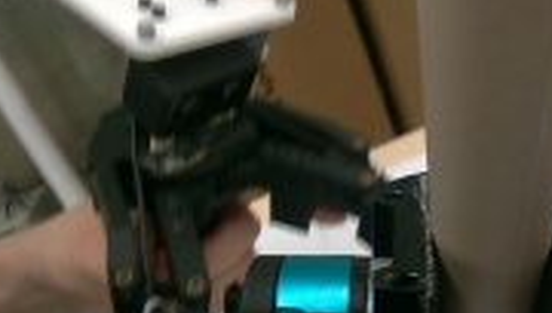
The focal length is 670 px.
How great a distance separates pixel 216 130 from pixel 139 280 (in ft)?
0.26

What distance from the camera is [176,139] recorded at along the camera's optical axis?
0.28 meters

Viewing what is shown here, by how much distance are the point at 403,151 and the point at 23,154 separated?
7.845 ft

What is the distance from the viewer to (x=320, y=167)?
0.933 ft

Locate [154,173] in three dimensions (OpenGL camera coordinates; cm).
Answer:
(-4.5, -0.7, -27.0)

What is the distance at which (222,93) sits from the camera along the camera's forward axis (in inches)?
10.98

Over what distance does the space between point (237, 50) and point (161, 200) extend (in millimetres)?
66

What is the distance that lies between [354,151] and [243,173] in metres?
0.07

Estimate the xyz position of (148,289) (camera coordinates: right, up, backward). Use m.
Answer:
(-0.041, -0.045, -0.233)

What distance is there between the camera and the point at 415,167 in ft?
1.89

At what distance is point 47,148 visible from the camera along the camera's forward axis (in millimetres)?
2289

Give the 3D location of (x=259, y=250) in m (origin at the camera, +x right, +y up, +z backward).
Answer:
(-0.011, -0.074, -0.535)

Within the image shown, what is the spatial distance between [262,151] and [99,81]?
2587 millimetres

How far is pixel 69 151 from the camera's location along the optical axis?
2802 mm

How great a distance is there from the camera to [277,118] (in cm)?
31.9

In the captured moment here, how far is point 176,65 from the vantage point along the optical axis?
0.854 ft

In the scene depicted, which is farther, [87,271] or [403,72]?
[403,72]

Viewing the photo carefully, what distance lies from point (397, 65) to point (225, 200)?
1716 mm

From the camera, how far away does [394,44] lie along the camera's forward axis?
192.0cm
